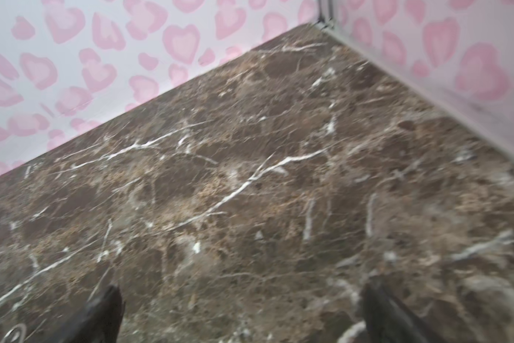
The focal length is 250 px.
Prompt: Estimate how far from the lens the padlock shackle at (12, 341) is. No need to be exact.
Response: Looks like 27 cm.

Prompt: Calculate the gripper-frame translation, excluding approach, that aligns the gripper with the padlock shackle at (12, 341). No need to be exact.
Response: The move is 24 cm left and 20 cm down.

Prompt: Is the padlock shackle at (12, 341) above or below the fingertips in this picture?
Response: In the picture, the padlock shackle at (12, 341) is below the fingertips.

